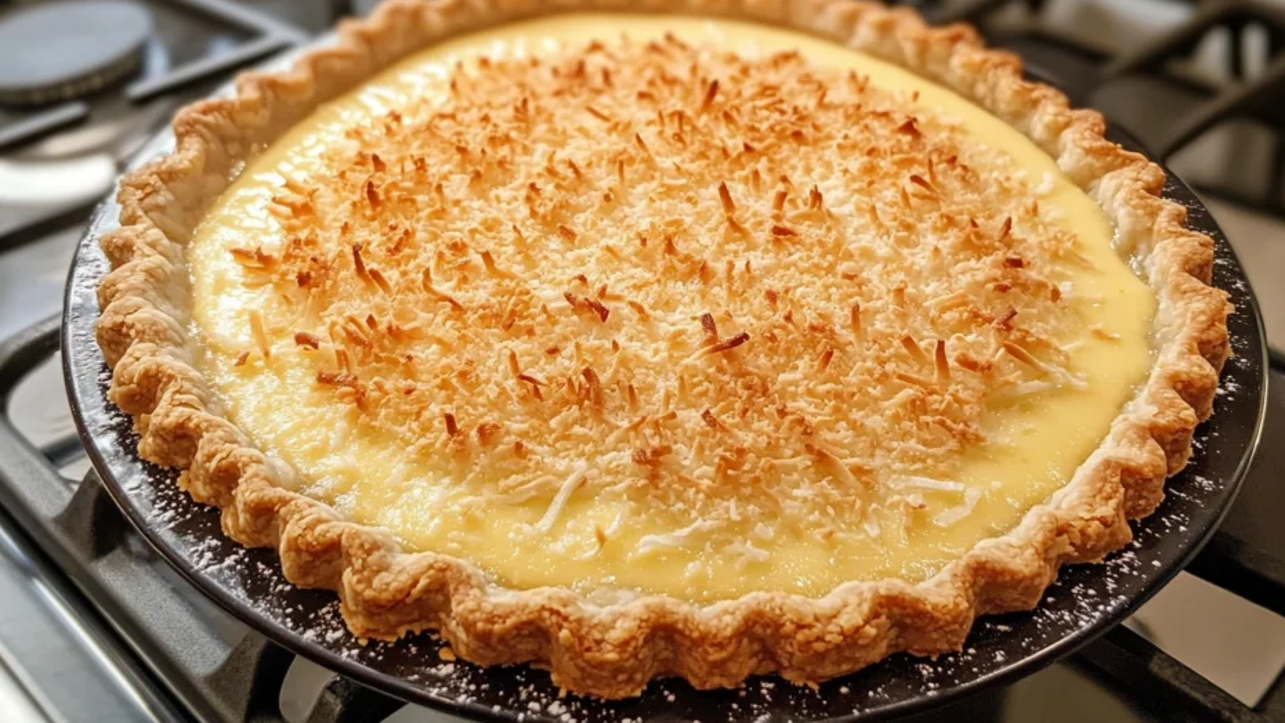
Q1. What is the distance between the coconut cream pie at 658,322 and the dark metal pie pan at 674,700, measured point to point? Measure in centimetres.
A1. Going straight from the coconut cream pie at 658,322 to the dark metal pie pan at 674,700 covers 10.3 centimetres.

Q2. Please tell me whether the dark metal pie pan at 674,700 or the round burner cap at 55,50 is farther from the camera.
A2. Given the dark metal pie pan at 674,700 and the round burner cap at 55,50, the farther one from the lens is the round burner cap.

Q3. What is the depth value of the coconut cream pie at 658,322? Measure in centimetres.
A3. From where the picture was taken, the coconut cream pie at 658,322 is about 44.1 centimetres away.

